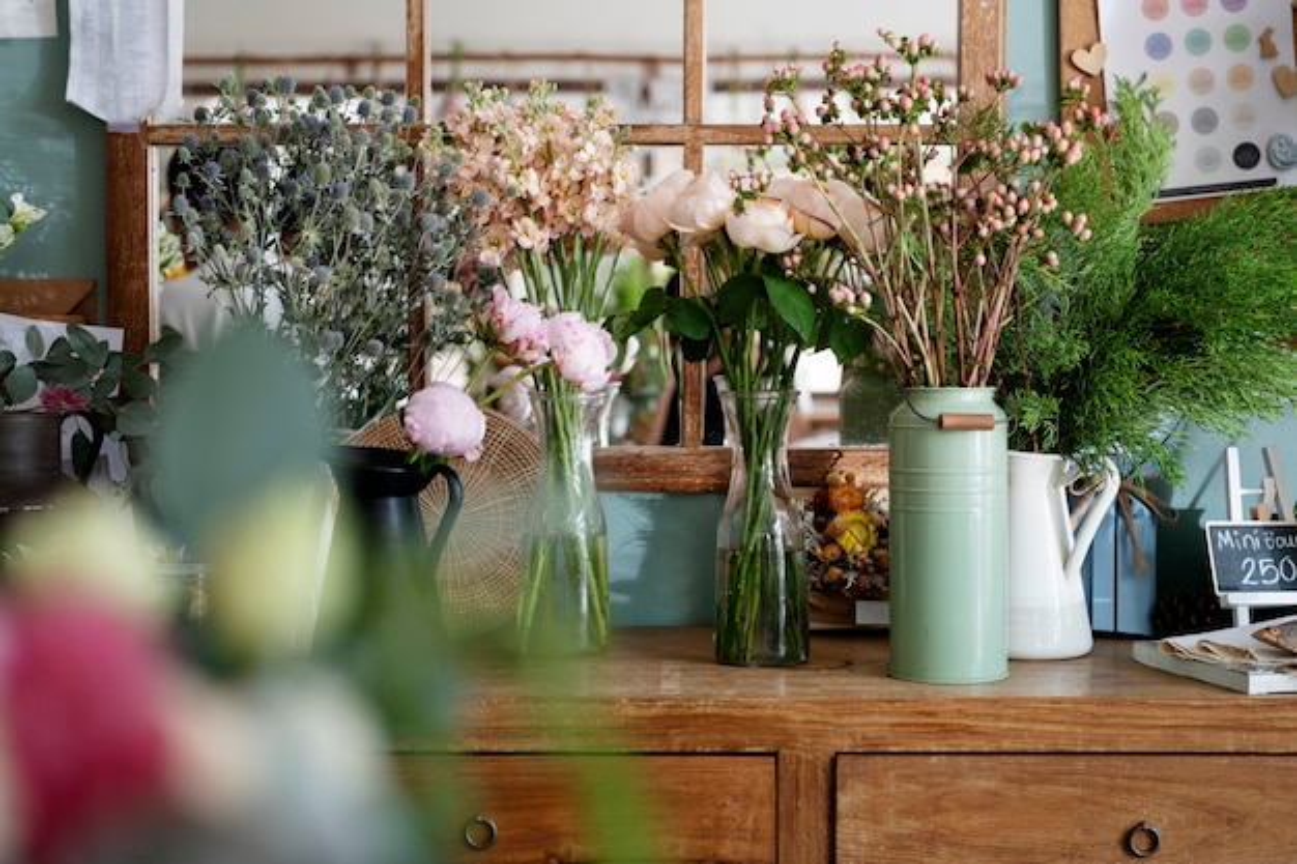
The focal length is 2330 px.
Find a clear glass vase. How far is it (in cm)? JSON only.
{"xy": [761, 539], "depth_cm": 236.0}
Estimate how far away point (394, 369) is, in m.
2.53
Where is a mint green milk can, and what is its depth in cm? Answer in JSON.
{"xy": [949, 537], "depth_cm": 225.5}
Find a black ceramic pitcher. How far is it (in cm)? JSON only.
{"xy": [394, 504], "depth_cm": 207.6}
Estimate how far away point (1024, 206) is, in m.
2.21
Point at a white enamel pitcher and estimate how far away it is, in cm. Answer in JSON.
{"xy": [1049, 556], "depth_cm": 238.3}
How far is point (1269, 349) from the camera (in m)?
2.34
